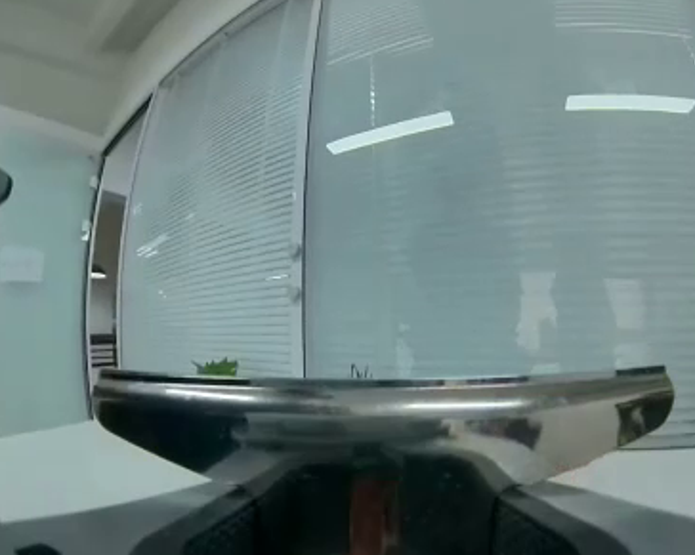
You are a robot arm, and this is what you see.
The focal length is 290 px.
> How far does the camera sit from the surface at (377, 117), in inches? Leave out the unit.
23.9
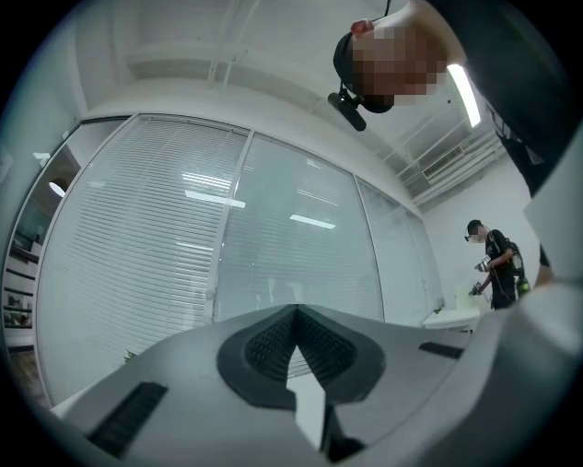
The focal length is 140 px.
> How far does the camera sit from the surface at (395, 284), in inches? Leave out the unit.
40.6
